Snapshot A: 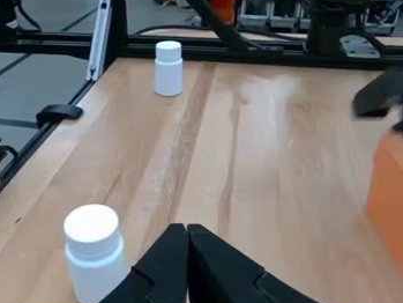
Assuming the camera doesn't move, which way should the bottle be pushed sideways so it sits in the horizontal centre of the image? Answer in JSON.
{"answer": "right"}
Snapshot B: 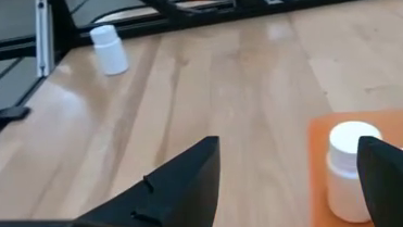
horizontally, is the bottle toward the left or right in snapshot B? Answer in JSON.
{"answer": "left"}
